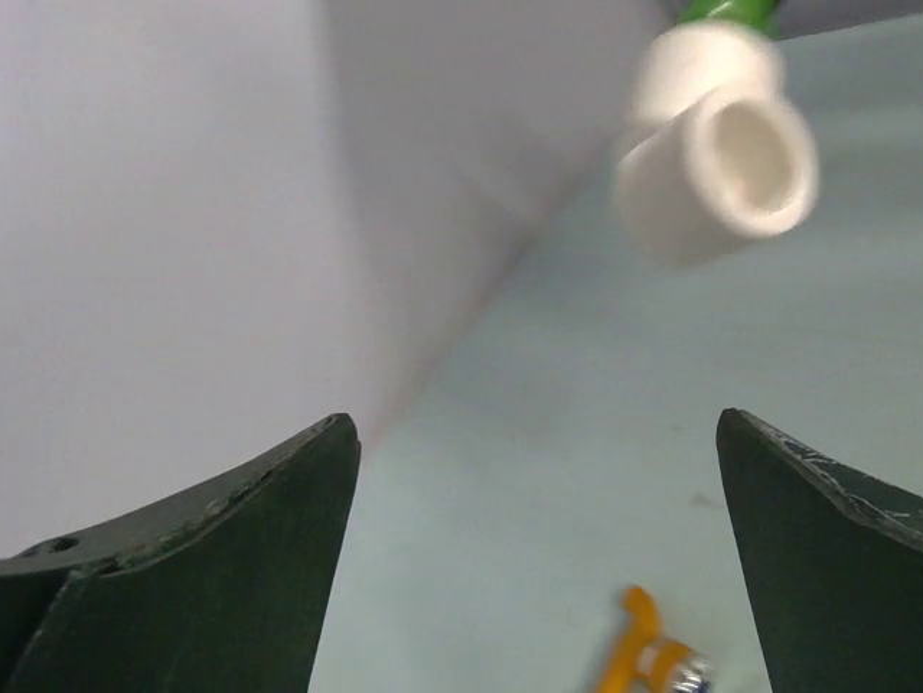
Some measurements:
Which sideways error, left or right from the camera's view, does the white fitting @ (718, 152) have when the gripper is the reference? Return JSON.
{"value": "right"}

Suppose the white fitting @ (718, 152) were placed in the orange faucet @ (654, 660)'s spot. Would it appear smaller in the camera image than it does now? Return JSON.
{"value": "yes"}

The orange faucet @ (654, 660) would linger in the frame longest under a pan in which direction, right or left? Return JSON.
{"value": "right"}

